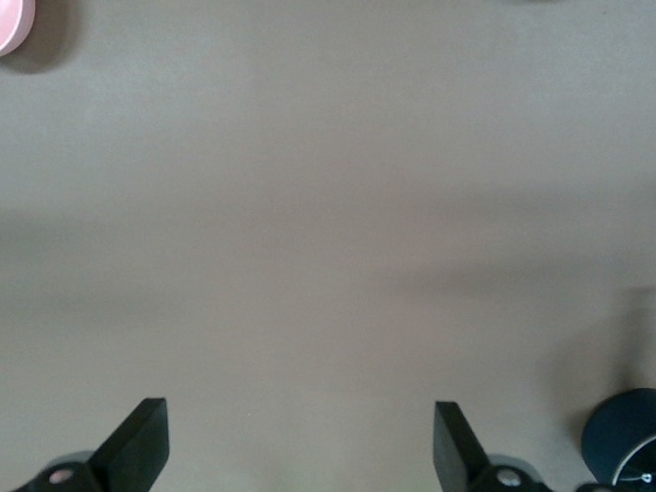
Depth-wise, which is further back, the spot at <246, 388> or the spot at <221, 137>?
spot at <246, 388>
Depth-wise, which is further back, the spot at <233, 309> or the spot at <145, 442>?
spot at <233, 309>
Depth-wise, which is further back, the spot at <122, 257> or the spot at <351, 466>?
spot at <351, 466>
